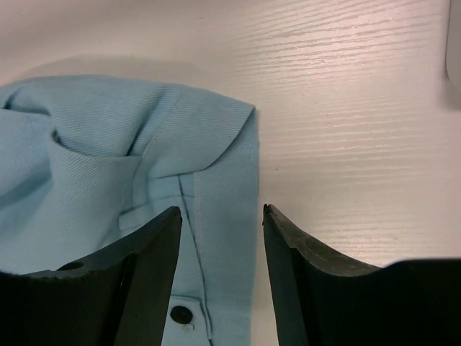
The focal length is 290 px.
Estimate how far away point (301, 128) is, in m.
0.19
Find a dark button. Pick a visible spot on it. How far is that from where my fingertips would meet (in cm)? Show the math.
Where the fingertips would meet: at (221, 212), depth ≈ 14.9 cm
Dark button: at (181, 314), depth ≈ 22.5 cm
Ahead = object depth - fingertip depth = 22.5 - 14.9 = 7.6 cm
Right of the fingertips ≈ -3.5 cm
Down from the fingertips ≈ 9.2 cm
Distance = √(ahead² + right² + down²) = √(7.6² + (-3.5)² + 9.2²) = 12.4 cm
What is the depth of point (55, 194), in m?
0.17
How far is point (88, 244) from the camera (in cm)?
18.5
